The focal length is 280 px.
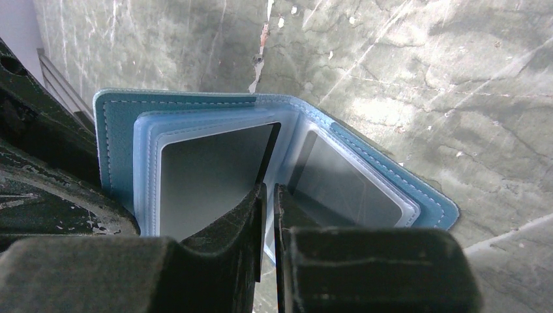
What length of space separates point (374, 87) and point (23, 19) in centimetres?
59.0

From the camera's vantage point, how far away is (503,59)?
7.9 centimetres

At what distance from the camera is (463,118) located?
0.295ft

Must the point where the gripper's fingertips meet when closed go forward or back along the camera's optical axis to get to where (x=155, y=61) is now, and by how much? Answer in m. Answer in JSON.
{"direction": "forward", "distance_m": 0.070}

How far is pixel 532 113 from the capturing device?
0.257 feet

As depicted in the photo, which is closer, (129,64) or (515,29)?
(515,29)

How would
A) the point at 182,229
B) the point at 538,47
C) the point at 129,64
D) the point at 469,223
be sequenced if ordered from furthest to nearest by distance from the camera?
the point at 129,64, the point at 182,229, the point at 469,223, the point at 538,47

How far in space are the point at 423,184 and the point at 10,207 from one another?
0.154 meters

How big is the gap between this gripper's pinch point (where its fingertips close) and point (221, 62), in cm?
8.0

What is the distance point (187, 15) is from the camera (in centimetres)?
17.5

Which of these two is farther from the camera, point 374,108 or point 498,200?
point 374,108

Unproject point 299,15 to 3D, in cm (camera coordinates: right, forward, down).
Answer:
(0.8, 12.1, -6.0)

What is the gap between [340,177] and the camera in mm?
126

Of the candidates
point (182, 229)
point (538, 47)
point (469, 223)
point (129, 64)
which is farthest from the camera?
point (129, 64)

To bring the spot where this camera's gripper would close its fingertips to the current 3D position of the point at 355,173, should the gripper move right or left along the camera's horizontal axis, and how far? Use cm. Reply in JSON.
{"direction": "right", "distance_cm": 3.7}

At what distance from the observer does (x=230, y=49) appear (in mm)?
156

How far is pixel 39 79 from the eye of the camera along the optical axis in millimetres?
500

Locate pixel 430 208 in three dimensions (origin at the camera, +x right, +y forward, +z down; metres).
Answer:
(0.054, 0.103, 0.019)

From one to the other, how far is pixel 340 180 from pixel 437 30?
67 mm

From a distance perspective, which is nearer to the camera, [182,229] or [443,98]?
[443,98]

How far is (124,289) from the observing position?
3.1 centimetres

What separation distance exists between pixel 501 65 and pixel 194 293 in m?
0.098

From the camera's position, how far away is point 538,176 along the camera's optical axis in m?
0.081

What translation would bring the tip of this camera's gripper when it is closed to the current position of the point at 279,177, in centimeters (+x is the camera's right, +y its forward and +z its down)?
(0.5, 0.5, -0.6)

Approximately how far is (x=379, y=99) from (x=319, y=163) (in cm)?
4.1

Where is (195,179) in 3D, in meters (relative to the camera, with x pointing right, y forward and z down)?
(-0.036, 0.118, 0.010)

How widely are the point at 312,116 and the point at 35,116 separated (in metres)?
0.115
